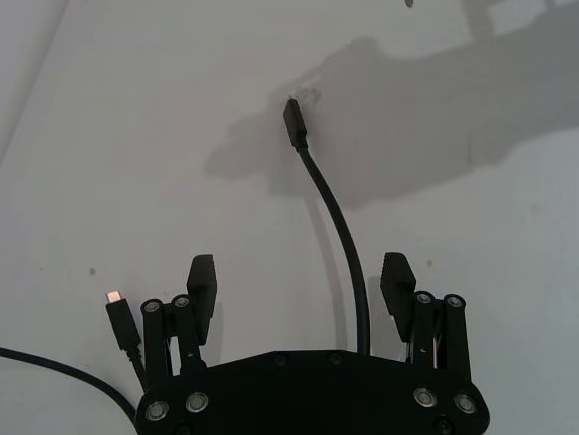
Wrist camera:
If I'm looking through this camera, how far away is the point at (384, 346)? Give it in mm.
Close to 207 mm.
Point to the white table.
(116, 129)
